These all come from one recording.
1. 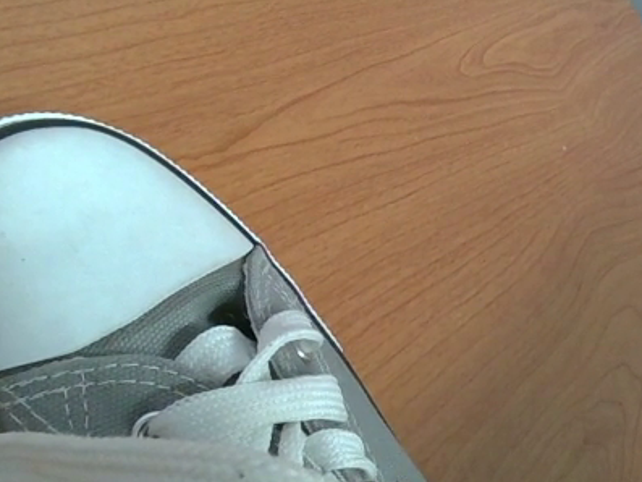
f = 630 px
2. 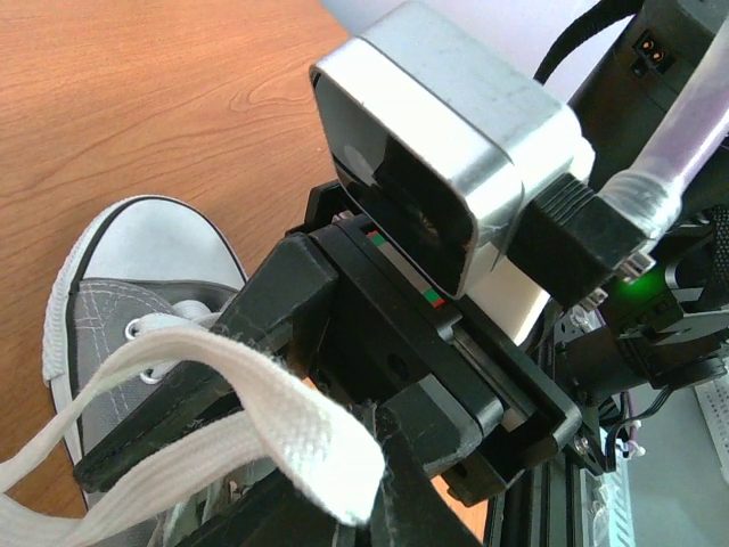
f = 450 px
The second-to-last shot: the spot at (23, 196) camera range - 14 cm.
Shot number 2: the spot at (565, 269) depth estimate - 7 cm.
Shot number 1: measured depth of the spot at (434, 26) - 34 cm.
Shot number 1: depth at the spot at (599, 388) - 28 cm.
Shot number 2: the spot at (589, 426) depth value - 40 cm.
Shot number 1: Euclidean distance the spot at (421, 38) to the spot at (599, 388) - 19 cm.
